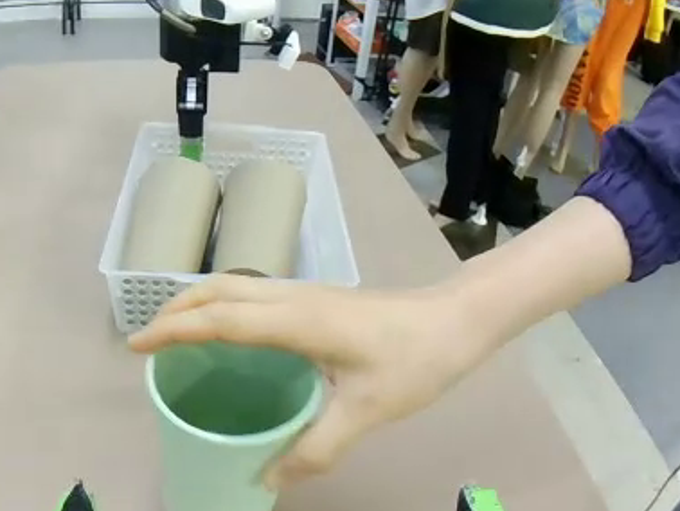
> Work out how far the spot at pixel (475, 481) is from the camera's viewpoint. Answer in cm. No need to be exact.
It's 48cm away.
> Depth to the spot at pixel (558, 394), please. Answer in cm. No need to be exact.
Estimated at 179cm.
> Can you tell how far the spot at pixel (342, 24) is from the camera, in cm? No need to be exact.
Somewhere near 337cm.
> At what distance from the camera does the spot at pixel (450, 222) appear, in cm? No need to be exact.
Approximately 241cm.
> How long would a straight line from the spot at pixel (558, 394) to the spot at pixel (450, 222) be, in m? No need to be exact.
Approximately 0.84m.
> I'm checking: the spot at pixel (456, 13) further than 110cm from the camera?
yep
